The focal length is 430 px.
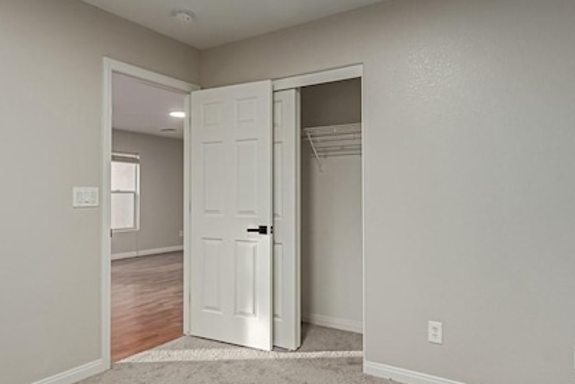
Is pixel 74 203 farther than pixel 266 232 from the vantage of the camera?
No

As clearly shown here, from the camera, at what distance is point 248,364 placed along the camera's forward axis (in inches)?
117

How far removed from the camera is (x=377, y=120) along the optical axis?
281cm

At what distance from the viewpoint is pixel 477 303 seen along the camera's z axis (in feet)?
8.05

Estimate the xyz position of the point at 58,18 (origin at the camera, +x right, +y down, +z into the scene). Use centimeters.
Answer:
(-141, -106, 263)

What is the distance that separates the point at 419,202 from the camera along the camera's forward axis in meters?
2.63

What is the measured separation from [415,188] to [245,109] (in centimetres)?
143

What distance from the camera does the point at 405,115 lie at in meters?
2.69

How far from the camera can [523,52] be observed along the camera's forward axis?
233cm

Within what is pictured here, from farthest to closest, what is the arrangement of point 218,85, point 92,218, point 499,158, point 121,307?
point 121,307, point 218,85, point 92,218, point 499,158

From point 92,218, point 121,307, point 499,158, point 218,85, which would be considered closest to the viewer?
point 499,158

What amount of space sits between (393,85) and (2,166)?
2.33 m

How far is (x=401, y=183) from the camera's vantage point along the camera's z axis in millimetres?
2697

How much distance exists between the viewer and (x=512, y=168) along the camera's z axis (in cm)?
235

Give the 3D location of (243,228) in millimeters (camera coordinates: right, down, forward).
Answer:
(-344, 280, 3319)

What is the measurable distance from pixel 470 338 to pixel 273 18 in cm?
243

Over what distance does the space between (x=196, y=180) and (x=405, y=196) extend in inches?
68.1

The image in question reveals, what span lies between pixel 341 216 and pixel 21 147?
96.8 inches

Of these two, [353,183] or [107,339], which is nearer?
[107,339]

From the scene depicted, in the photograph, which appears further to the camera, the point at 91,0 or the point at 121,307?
the point at 121,307

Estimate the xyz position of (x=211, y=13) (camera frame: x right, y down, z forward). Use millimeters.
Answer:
(-522, -1227, 2942)

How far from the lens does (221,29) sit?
3.24 meters

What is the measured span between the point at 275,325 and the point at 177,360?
76cm
